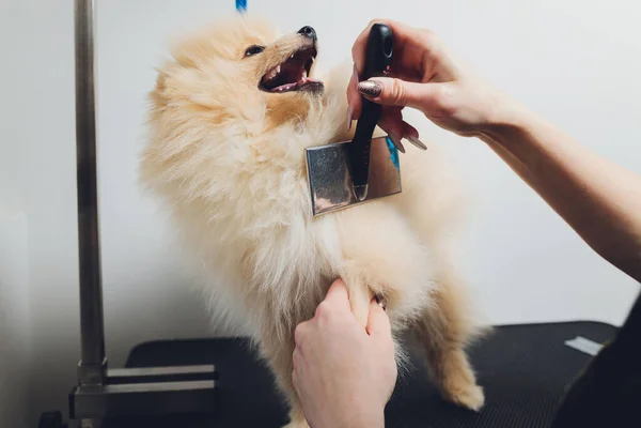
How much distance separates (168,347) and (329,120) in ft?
2.47

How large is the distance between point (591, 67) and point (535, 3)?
223mm

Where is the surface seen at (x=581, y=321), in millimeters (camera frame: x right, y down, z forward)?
(718, 295, 1234)

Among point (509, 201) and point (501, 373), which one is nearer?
point (501, 373)

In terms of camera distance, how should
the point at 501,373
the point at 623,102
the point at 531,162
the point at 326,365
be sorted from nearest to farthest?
the point at 326,365 → the point at 531,162 → the point at 501,373 → the point at 623,102

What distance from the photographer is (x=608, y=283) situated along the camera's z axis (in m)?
1.29

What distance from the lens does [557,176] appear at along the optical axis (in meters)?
0.61

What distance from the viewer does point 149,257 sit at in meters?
1.09

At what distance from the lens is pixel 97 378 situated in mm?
805

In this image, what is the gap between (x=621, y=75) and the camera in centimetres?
116

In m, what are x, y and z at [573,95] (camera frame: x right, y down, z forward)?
(0.65, -0.30, 1.16)

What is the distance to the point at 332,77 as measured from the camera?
0.68 metres

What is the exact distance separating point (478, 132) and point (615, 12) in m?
0.83

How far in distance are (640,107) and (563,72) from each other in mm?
245

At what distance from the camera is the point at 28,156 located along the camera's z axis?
3.28 ft

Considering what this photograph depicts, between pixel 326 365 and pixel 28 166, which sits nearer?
pixel 326 365

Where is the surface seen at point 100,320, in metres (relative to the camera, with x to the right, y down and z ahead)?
(-0.39, 0.19, 0.79)

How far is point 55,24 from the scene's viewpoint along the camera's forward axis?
0.96m

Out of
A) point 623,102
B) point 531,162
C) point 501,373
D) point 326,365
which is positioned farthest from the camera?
point 623,102

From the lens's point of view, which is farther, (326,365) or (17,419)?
(17,419)

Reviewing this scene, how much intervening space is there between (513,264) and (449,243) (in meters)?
0.61

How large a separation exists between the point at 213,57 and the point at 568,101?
3.09 ft

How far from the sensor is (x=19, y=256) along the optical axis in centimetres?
101
